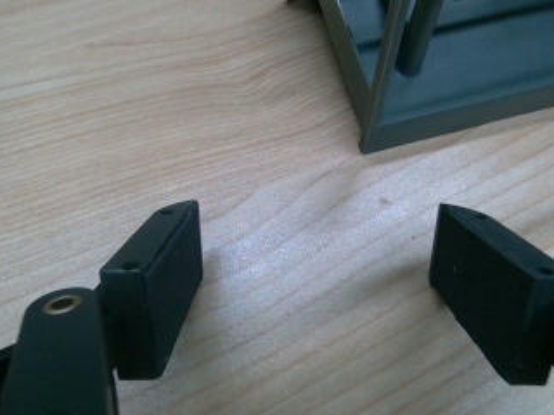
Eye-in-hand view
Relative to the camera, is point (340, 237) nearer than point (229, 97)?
Yes
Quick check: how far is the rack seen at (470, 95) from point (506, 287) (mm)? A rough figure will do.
78 mm
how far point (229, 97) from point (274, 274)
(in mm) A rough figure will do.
70 mm
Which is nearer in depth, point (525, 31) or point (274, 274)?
Point (274, 274)
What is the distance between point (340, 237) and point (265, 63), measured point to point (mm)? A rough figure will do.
79 mm
